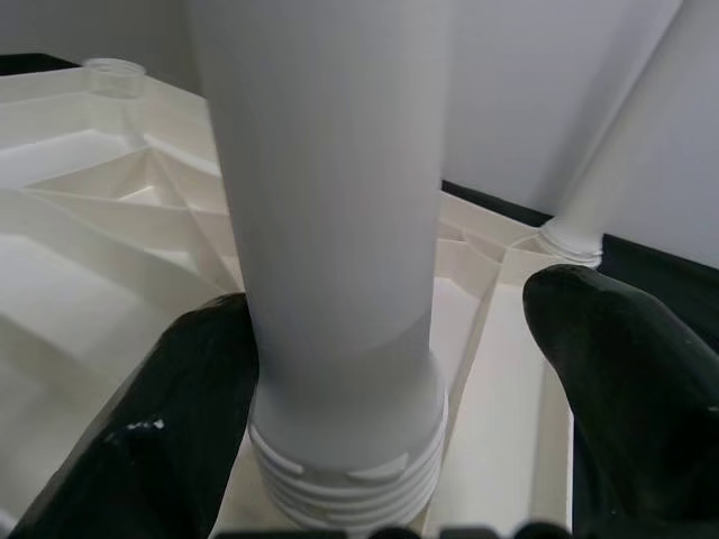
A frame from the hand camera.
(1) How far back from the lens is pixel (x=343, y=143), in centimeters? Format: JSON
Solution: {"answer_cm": 5.8}
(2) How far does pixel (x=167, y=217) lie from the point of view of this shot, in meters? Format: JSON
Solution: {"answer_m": 0.249}
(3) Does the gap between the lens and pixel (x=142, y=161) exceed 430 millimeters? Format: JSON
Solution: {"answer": false}
